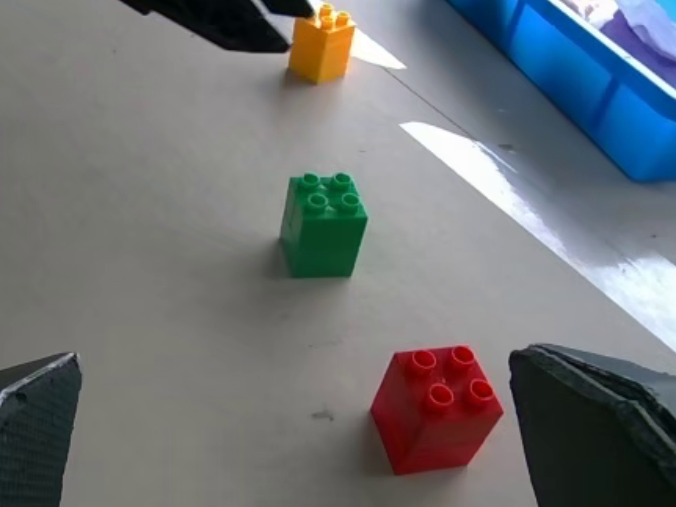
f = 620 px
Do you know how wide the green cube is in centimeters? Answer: Looks like 3.9 centimeters.
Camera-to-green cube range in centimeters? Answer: Roughly 27.4 centimeters from the viewpoint.
